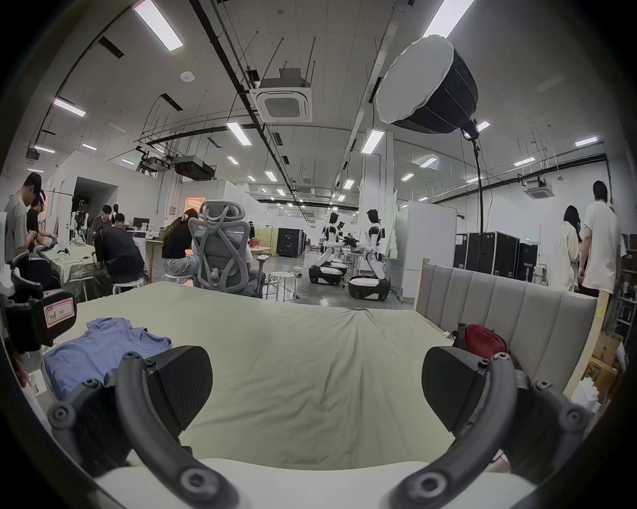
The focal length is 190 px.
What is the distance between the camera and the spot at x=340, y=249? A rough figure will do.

4.00m

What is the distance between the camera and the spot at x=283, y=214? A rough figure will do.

7.85m

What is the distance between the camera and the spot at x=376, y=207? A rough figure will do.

5.87m

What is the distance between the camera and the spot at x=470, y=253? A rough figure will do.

3.37m

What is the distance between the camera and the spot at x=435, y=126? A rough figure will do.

0.87m

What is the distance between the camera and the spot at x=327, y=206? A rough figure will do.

7.50m

